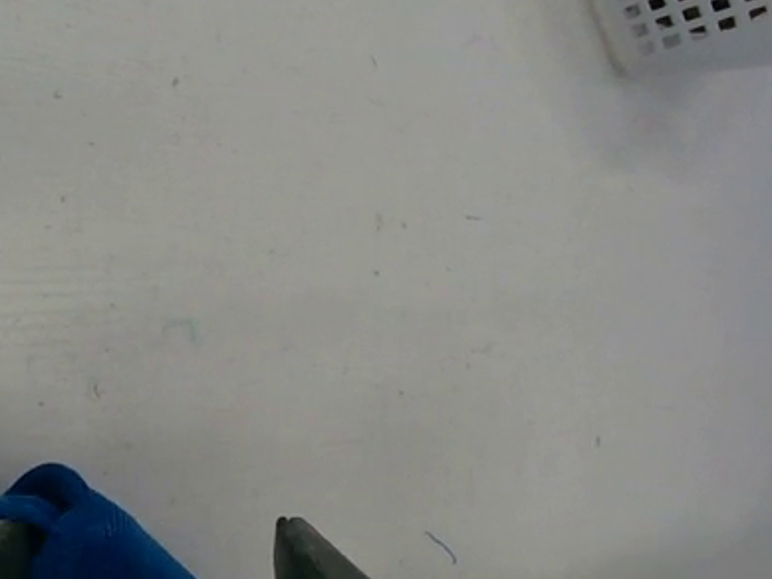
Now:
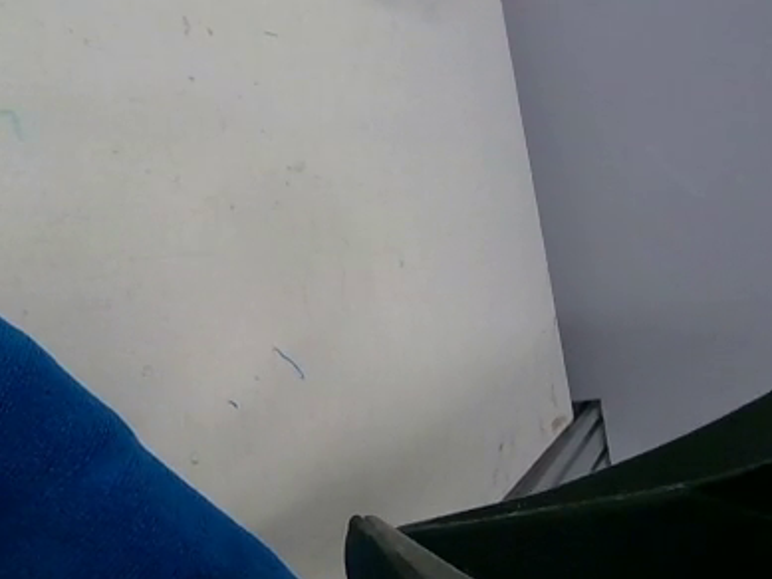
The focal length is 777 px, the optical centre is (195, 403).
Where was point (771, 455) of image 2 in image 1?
out of view
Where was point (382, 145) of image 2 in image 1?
[591, 318]
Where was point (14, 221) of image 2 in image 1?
[177, 418]
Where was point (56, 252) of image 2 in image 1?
[211, 445]
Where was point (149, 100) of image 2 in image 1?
[328, 298]
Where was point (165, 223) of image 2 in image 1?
[326, 413]
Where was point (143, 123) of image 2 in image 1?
[318, 321]
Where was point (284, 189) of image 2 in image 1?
[464, 372]
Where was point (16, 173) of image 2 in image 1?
[186, 376]
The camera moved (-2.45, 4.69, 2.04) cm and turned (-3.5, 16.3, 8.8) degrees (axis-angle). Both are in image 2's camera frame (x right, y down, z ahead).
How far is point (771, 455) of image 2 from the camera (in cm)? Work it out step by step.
Match in image 1: out of view, so can't triangulate
Depth by eye: about 16.8 cm
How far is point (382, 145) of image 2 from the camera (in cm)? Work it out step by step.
Match in image 1: (591, 318)
Lens distortion: small
Corrected for the turn = (591, 318) rotated by (3.5, -16.3, -8.8) degrees = (326, 241)
Parallax in y = 241 - 145 = 96 px
Pixels from centre = 241 - 403 = -162 px
Depth = (focal length * move down - pixels from centre * move ahead) / parallax = (777 * 4.69 - (-162) * 2.04) / 96 = (3644.13 - (-330.48)) / 96 = 3974.61 / 96 = 41.4 cm
